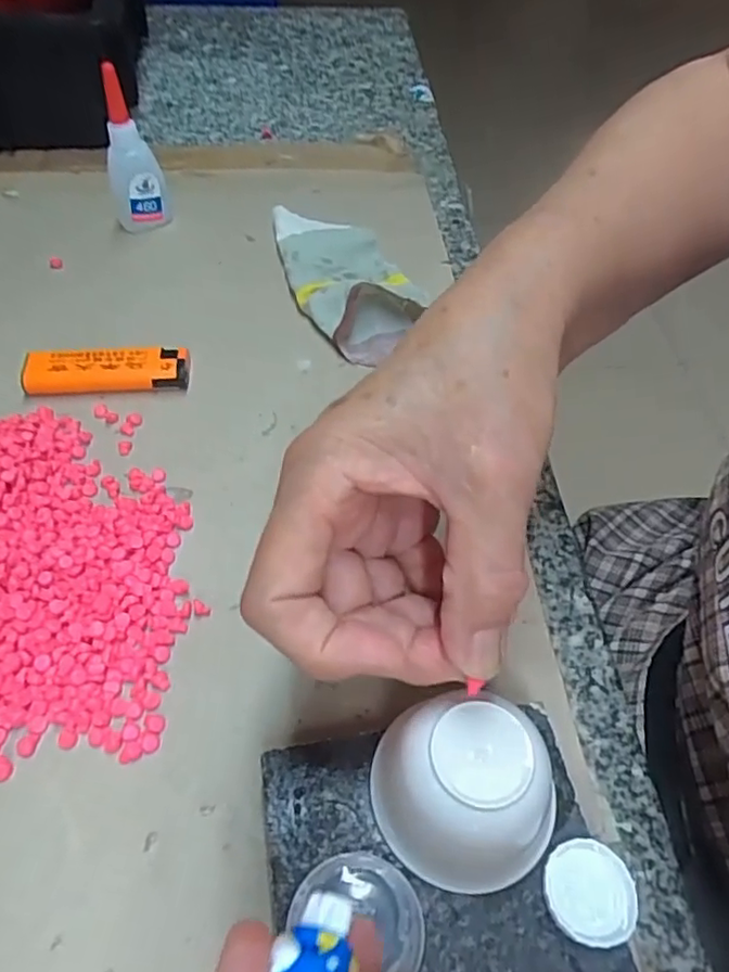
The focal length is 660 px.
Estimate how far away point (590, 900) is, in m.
0.193
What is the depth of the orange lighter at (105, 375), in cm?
34.0
